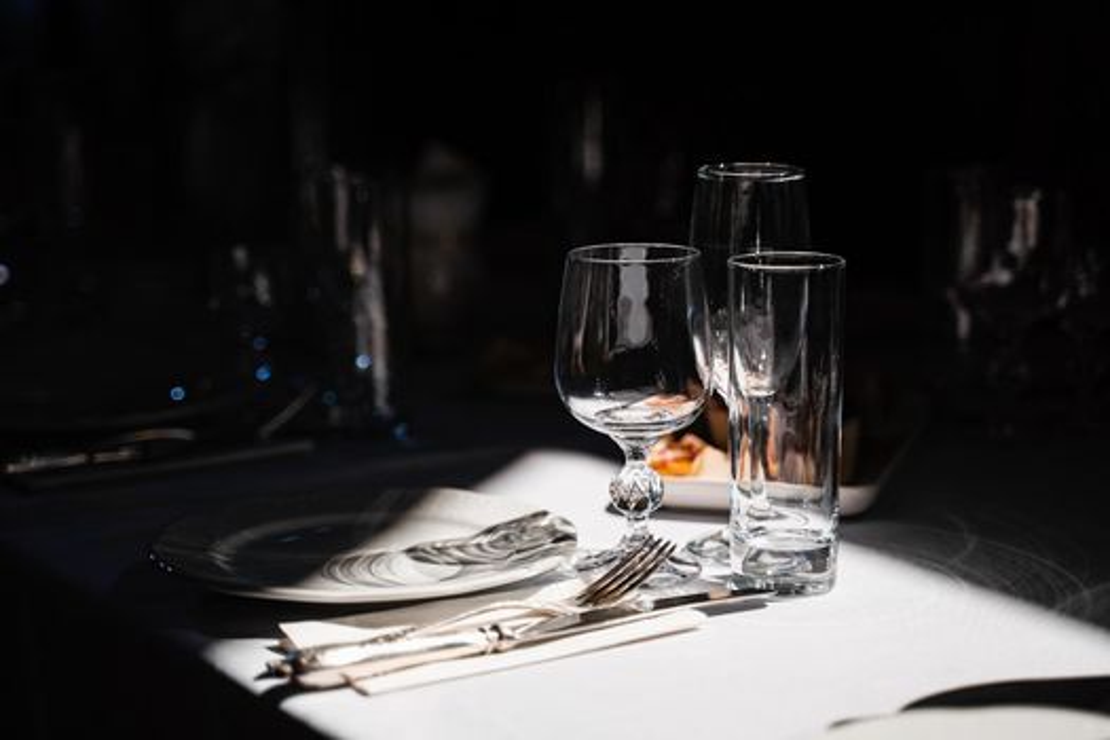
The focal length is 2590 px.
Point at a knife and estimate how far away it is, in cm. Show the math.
Location: (502, 635)
Endpoints: (273, 669), (768, 593)
Size in pixels = √((768 − 273)² + (669 − 593)²) = 501 px
True size ≈ 21.6 cm
Depth = focal length × true size ÷ size in pixels = 2590 × 21.6 ÷ 501 = 111.7 cm
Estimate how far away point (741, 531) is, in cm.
120.5
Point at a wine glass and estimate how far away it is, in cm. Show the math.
Location: (719, 239)
Endpoints: (703, 565), (753, 163)
Size in pixels = √((753 − 703)² + (565 − 163)²) = 405 px
True size ≈ 20.1 cm
Depth = focal length × true size ÷ size in pixels = 2590 × 20.1 ÷ 405 = 128.5 cm
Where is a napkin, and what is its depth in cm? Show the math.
Location: (453, 609)
Endpoints: (284, 648), (703, 614)
Size in pixels = √((703 − 284)² + (648 − 614)²) = 420 px
True size ≈ 18.5 cm
Depth = focal length × true size ÷ size in pixels = 2590 × 18.5 ÷ 420 = 114.1 cm
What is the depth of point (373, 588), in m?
1.171
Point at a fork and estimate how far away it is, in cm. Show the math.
Location: (580, 599)
Endpoints: (271, 671), (669, 557)
Size in pixels = √((669 − 271)² + (671 − 557)²) = 414 px
True size ≈ 18.8 cm
Depth = focal length × true size ÷ size in pixels = 2590 × 18.8 ÷ 414 = 117.6 cm
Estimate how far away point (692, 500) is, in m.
1.350
